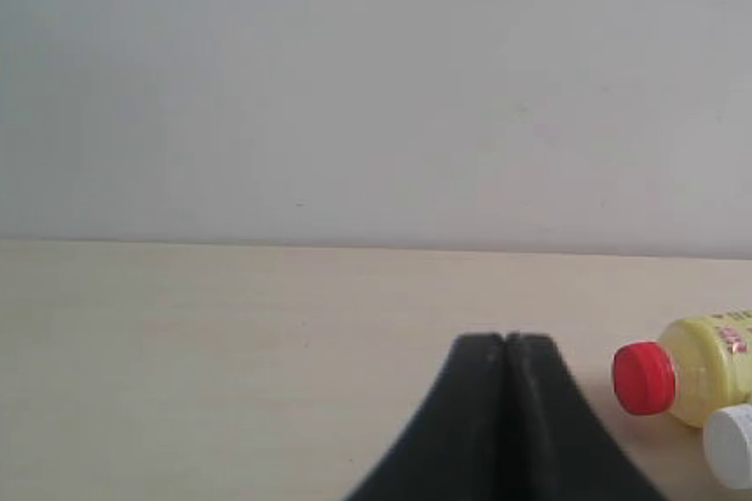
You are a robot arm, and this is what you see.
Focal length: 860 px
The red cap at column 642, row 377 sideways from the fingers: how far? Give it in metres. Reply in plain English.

Laterally, the red cap at column 642, row 377 lies away from the gripper tips by 0.078 metres right.

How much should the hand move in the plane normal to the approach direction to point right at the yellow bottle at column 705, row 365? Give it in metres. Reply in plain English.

To center the yellow bottle at column 705, row 365 on the tool axis, the gripper moves 0.114 metres right and 0.204 metres down.

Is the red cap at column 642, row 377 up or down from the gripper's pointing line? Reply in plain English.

For pointing at the red cap at column 642, row 377, the required vertical shift in gripper coordinates is down.

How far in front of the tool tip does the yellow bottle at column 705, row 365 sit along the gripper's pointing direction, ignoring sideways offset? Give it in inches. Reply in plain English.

The approach depth from the fingertips to the yellow bottle at column 705, row 365 is about 12.5 inches.

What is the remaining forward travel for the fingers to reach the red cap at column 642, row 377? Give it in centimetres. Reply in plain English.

To be level with the red cap at column 642, row 377, the gripper must still advance 31.7 centimetres.

